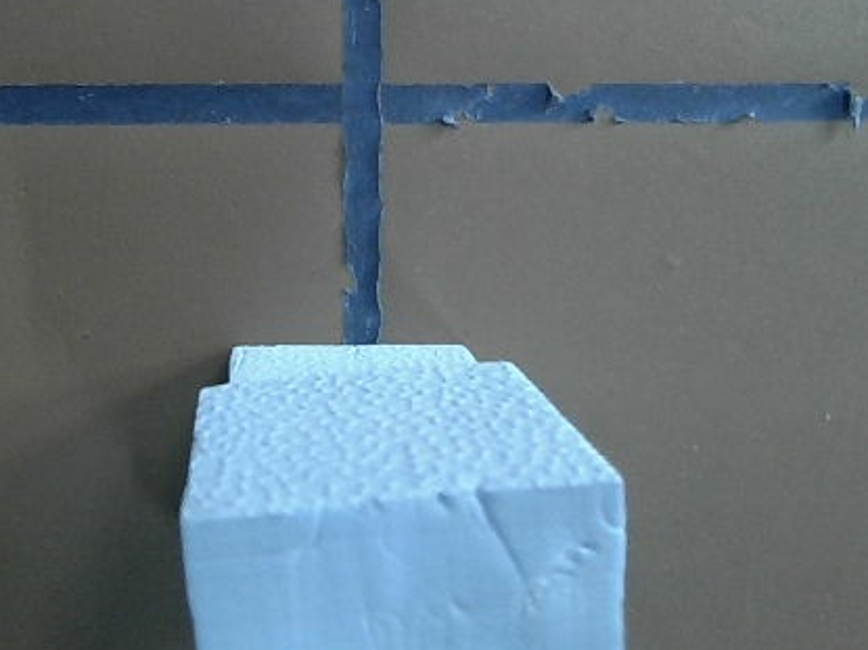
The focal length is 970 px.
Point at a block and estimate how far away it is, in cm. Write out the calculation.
Position in the image: (396, 521)
Endpoints: (183, 513), (624, 513)
Apparent size = 624 - 183 = 441 px
Real size ~ 6.8 cm
Distance from the camera = focal length * real size / apparent size = 970 * 6.8 / 441 = 15.0 cm
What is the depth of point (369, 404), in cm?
19.2
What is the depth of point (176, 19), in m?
0.238
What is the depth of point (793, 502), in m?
0.257
